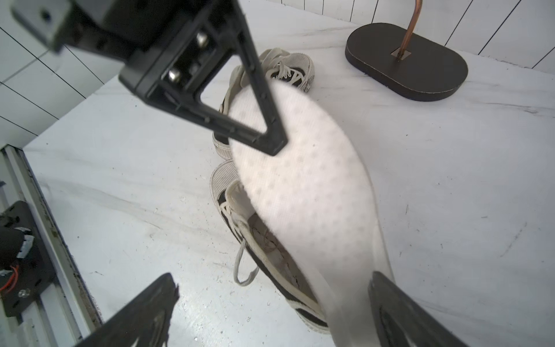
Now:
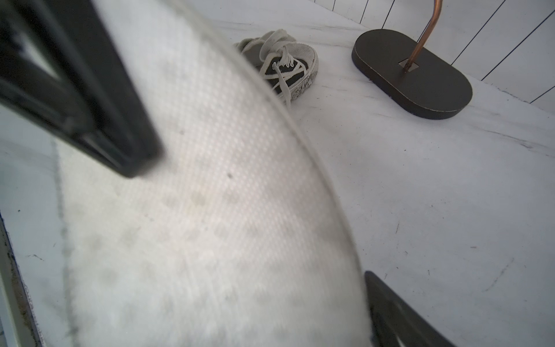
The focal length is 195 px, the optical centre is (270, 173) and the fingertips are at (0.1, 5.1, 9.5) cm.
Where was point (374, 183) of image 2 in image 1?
[380, 170]
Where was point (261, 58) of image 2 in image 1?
[261, 76]
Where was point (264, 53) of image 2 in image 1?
[264, 71]
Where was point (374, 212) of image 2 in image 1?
[383, 197]
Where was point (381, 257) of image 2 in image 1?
[394, 237]
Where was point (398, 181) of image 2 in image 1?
[403, 165]
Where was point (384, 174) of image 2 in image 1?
[388, 161]
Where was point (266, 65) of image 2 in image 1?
[267, 80]
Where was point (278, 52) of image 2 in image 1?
[276, 67]
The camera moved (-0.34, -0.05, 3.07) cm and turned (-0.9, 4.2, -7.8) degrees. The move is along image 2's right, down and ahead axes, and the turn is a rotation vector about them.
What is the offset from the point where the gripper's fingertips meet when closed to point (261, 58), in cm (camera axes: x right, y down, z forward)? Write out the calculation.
In image 1: (261, 76)
Lens distortion: small
Without the rotation = (261, 76) rotated by (0.9, -4.2, 7.8) degrees = (260, 70)
Disparity in y = 70 − 58 = 12 px
Pixels from centre = 70 − 173 = -103 px
Depth = (focal length × move down − pixels from centre × move ahead) ÷ disparity = (195 × (-0.05) − (-103) × 3.07) ÷ 12 = (-9.75 − (-316.21)) ÷ 12 = 306.46 ÷ 12 = 25.5 cm
Right of the camera ≈ -1.1 cm
Down from the camera ≈ -13.9 cm
Offset = (right, down, depth) − fingertips = (-1.1, -13.9, 25.5) − (0.1, 5.1, 9.5) = (-1.2, -19.0, 16.0) cm
Between the fingers? no
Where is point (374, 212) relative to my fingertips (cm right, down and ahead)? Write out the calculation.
In image 1: (383, 197)
Lens distortion: small
Without the rotation = (383, 197) rotated by (0.9, -4.2, 7.8) degrees = (361, 207)
Disparity in x = 361 − 374 = -13 px
Pixels from centre = 361 − 270 = 91 px
Depth = (focal length × move right − pixels from centre × move ahead) ÷ disparity = (195 × (-0.34) − 91 × 3.07) ÷ (-13) = (-66.3 − 279.37) ÷ (-13) = -345.67 ÷ (-13) = 26.6 cm
Right of the camera ≈ 14.3 cm
Down from the camera ≈ 5.0 cm
Offset = (right, down, depth) − fingertips = (14.3, 5.0, 26.6) − (0.1, 5.1, 9.5) = (14.2, -0.1, 17.1) cm
Between the fingers? no
